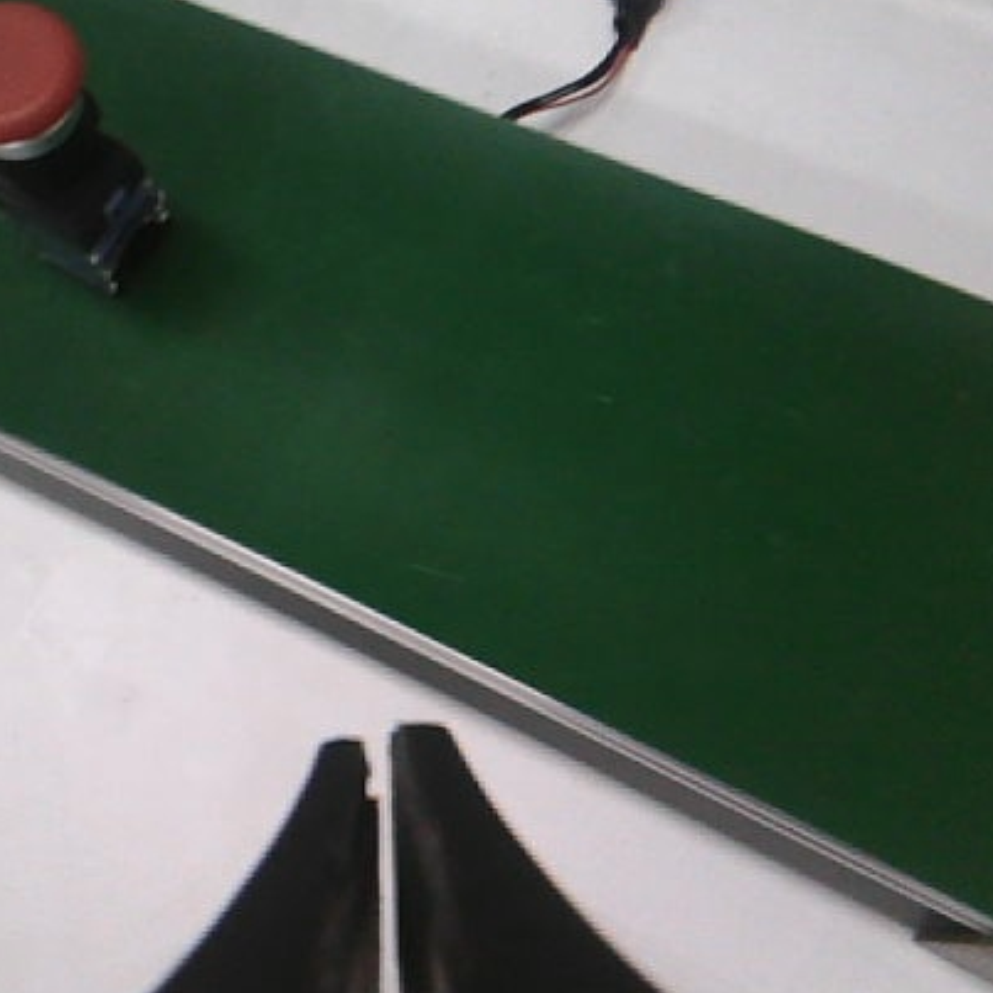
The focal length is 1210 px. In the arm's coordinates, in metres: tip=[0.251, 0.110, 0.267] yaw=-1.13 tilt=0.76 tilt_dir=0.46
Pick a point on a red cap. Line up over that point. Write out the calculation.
Red cap: pixel (3, 67)
Spot straight below the gripper: (418, 940)
Error right in the image ≈ -0.085 m
Error up in the image ≈ 0.175 m
Image right, in the arm's axes = (cos(yaw), sin(yaw)) = (cos(-1.13), sin(-1.13)) = (0.427, -0.904)
Image up, in the arm's axes = (-sin(yaw), cos(yaw)) = (0.904, 0.427)
Move = error right × image right + error up × image up = -0.085 × (0.427, -0.904) + 0.175 × (0.904, 0.427) = (0.122, 0.152) m
Goal = tip + move = (0.251, 0.110) + (0.122, 0.152) = (0.373, 0.262) m
Length of the move = √(0.122² + 0.152²) = 0.195 m
Lined up before the move (within 0.02 m)? 0.195 ≥ 0.02, so no
